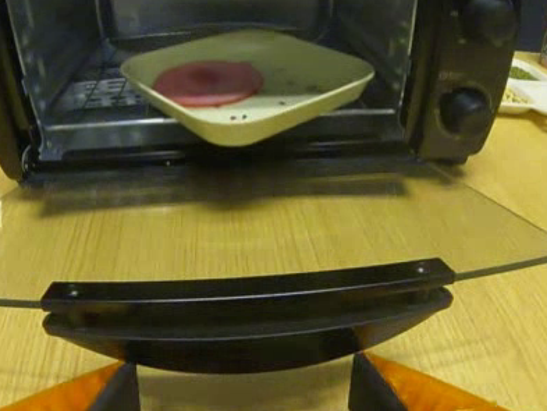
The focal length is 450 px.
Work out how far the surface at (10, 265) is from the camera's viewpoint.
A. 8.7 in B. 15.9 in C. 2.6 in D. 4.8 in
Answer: A
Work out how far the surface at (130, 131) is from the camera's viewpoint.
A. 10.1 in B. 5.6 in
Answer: A
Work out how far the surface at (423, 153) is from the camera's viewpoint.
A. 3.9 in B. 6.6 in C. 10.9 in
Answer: C
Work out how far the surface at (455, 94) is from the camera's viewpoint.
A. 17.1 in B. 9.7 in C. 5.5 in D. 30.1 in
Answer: B
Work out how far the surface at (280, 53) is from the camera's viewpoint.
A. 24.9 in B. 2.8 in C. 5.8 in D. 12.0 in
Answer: D
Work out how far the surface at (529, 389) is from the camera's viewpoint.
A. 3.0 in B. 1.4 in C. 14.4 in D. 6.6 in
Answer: D
